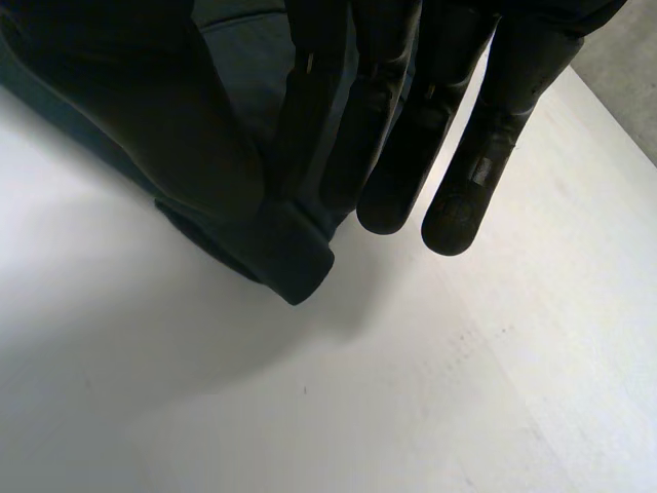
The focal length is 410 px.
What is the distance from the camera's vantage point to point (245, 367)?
137mm

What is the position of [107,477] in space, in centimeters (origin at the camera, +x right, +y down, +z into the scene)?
(-6.0, 6.5, 11.0)

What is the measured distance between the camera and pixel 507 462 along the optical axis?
16.7cm

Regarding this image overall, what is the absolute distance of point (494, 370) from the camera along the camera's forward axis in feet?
0.62

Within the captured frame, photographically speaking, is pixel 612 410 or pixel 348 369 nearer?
pixel 348 369

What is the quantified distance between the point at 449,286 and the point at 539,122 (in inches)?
10.68

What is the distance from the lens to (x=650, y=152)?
559 mm

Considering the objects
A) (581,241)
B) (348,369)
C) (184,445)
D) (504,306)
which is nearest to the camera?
(184,445)

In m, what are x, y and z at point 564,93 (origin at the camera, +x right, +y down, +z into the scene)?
(0.296, -0.185, 0.496)

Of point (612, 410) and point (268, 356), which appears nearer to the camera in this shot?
point (268, 356)

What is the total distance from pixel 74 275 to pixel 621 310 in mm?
319

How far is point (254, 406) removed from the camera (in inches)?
5.24

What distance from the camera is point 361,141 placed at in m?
0.13

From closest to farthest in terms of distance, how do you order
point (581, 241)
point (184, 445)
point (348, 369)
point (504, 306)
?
point (184, 445)
point (348, 369)
point (504, 306)
point (581, 241)

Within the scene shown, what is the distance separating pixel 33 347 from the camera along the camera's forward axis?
116 mm

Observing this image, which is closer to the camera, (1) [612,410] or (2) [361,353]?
(2) [361,353]

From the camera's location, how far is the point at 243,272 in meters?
0.15

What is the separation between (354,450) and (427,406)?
38 mm

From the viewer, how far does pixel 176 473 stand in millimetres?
117

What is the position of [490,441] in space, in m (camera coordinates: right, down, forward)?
(0.069, 0.083, 0.168)

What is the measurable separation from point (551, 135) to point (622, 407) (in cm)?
25.9

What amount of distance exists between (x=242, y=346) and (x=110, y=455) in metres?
0.05

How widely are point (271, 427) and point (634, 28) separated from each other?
0.70 metres
